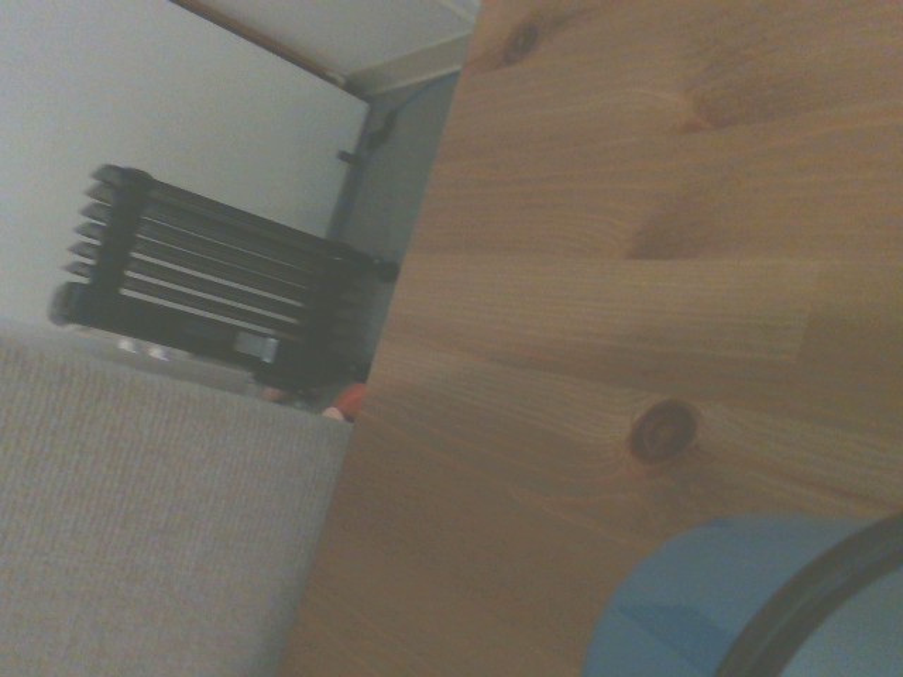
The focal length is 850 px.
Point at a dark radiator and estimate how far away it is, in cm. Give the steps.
Pixel: (184, 271)
Edges: (79, 241), (346, 328)
Size in the image = sqrt((346 - 79)**2 + (328 - 241)**2) = 281 px
Actual size ~ 53.0 cm
Depth = focal length * actual size / size in the image = 850 * 53.0 / 281 = 160.3 cm
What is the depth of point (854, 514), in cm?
21.9
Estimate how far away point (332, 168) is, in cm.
200.7
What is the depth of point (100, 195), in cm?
159.2
